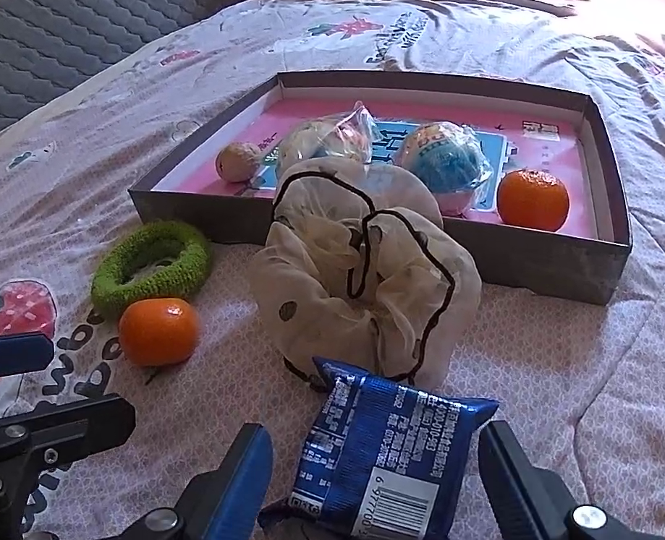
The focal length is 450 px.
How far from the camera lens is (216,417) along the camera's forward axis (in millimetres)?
174

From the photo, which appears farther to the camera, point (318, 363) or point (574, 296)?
point (574, 296)

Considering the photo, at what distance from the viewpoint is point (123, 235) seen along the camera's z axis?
0.294 m

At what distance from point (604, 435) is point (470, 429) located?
2.50 inches

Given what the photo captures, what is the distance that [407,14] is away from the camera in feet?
2.132

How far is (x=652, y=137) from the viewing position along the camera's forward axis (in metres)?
0.317

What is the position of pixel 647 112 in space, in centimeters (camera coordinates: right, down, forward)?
(32.0, -17.7, 35.9)

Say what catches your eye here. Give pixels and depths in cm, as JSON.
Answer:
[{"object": "blue snack packet", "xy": [391, 470], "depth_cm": 12.6}]

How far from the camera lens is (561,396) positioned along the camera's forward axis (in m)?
0.157

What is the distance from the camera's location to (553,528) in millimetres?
64

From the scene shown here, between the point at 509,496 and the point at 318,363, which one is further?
the point at 318,363

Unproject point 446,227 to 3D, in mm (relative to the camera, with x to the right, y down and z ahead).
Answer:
(53, -21, 204)

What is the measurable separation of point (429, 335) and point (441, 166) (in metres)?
0.097

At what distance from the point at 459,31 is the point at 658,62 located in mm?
299

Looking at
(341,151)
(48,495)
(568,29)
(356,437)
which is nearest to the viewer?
(356,437)

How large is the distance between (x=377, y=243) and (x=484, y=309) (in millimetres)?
60

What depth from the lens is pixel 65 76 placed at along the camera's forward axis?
0.714m

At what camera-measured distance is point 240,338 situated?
7.85 inches
